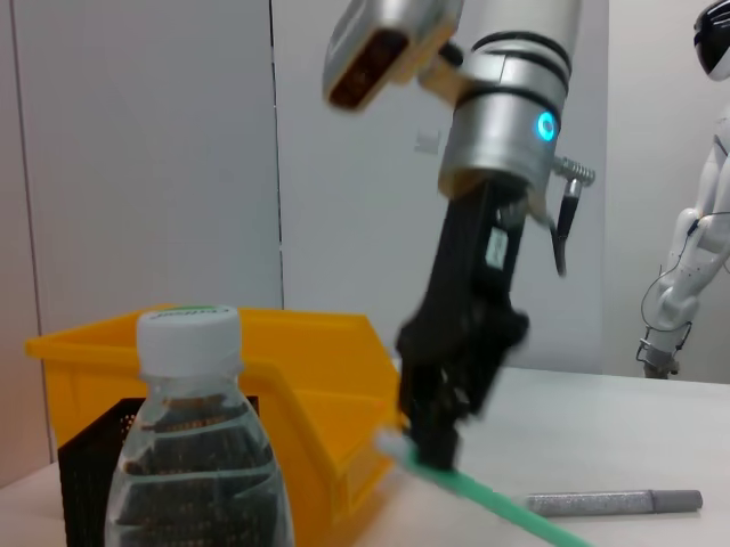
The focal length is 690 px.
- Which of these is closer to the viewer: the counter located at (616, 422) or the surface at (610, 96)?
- The counter located at (616, 422) is closest.
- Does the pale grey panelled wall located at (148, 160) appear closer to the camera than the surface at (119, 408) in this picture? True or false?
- false
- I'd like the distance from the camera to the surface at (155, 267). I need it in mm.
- Approximately 681 millimeters.
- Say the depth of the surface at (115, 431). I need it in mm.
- Somewhere near 344 millimeters.
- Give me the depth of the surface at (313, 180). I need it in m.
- That's 0.900 meters.
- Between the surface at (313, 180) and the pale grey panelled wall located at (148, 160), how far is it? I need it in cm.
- That's roughly 27.1 centimeters.
